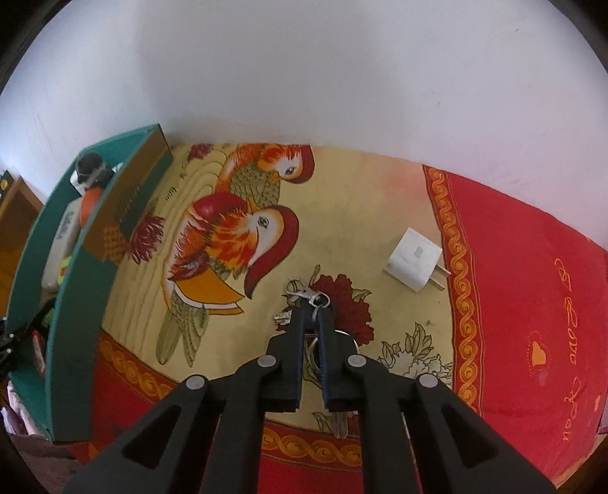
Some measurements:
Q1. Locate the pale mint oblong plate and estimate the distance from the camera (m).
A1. I don't see the pale mint oblong plate anywhere in the frame.

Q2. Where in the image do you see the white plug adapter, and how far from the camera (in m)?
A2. (414, 262), 0.131 m

